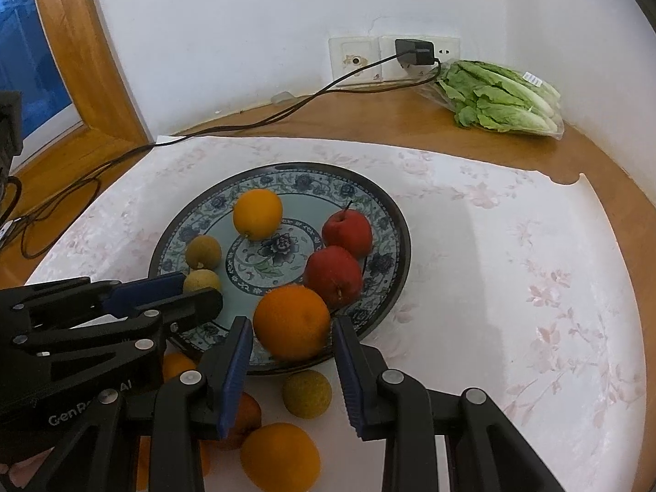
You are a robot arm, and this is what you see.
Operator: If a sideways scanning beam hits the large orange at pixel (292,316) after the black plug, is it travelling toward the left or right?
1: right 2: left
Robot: 2
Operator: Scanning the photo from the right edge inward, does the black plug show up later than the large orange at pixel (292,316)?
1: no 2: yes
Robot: 1
